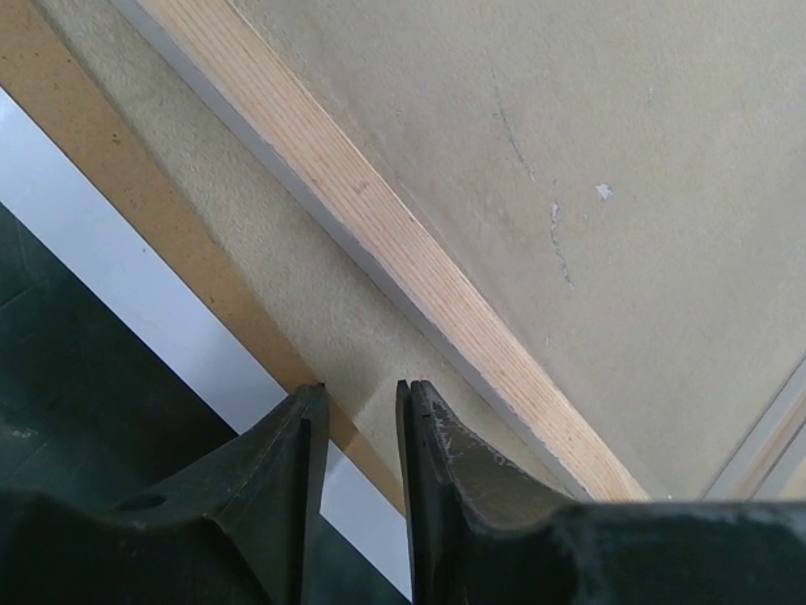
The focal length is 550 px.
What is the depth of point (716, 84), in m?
0.197
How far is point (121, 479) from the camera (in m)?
0.134
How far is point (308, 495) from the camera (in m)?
0.112
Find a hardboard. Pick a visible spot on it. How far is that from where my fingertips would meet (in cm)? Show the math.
Where the fingertips would meet: at (365, 395), depth ≈ 14.8 cm
Hardboard: at (248, 251), depth ≈ 14.1 cm
Ahead = object depth - fingertip depth = 14.1 - 14.8 = -0.7 cm
Right of the fingertips ≈ -3.0 cm
Down from the fingertips ≈ -3.8 cm
Total distance = sqrt(ahead^2 + right^2 + down^2) = sqrt((-0.7)^2 + (-3.0)^2 + (-3.8)^2) = 4.9 cm
